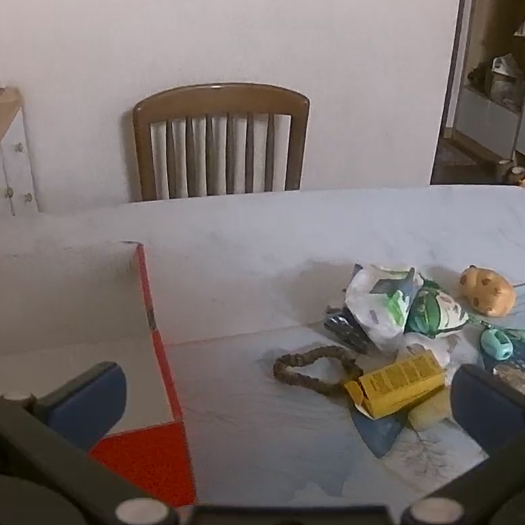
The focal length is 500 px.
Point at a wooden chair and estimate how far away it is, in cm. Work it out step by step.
Position in the image: (222, 142)
Edges: (133, 146), (306, 133)
Span in pixels = √((306 − 133)² + (146 − 133)²) = 173 px
Physical span ≈ 44.0 cm
Depth = focal length × physical span / span in pixels = 500 × 44.0 / 173 = 127.2 cm
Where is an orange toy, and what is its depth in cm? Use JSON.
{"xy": [487, 291], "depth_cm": 52.6}
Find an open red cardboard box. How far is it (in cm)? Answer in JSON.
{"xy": [162, 364], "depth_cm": 31.9}
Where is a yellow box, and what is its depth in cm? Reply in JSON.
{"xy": [395, 385], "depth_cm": 40.4}
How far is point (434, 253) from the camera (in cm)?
65.3
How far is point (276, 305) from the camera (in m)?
0.544
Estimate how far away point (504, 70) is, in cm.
277.6
